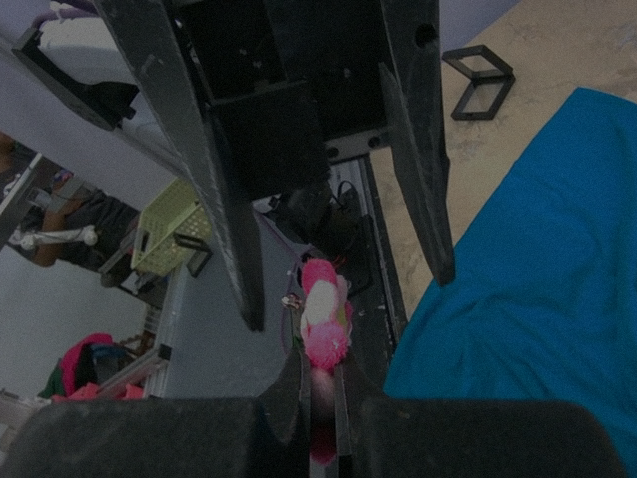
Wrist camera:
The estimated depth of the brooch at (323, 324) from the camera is 5.1 in.
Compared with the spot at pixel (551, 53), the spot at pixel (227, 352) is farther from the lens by 7.2 in.
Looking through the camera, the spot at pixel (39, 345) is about 101.1 in away.
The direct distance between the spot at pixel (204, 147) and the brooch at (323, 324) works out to 2.7 in.
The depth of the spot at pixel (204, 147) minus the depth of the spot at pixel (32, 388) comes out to -89.5 in.
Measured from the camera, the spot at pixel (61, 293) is 111.3 in away.
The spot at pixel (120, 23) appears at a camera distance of 5.4 in.
